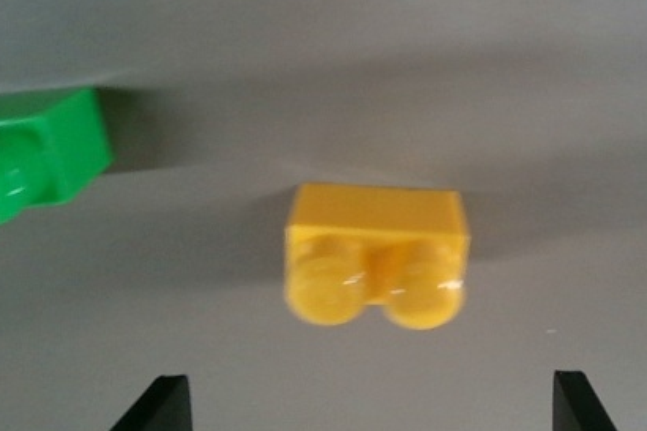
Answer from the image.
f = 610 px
- In the camera's view, shifting the gripper which way, right or left, would narrow the sideways gap to the green brick @ (7,161)?
A: left B: right
- A
- Would you agree or disagree that, from the camera's view, the green brick @ (7,161) is not on the gripper's right?
A: agree B: disagree
- A
- With pixel rows counted downward from the top edge, which has the smaller row number, the block @ (376,253) or the green brick @ (7,161)?
A: the green brick B: the block
- A
